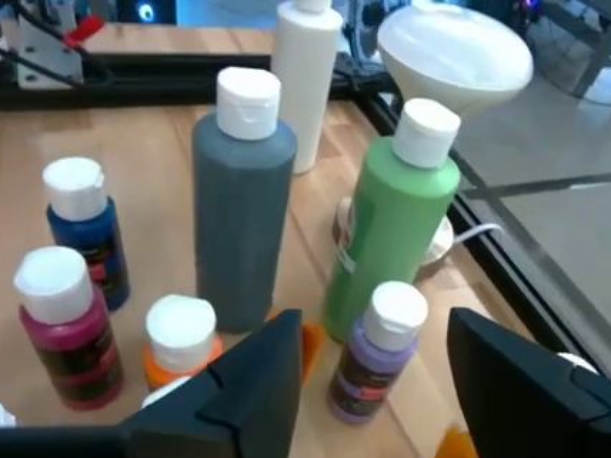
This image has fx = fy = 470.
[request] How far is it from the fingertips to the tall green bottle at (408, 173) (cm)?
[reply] 12.6 cm
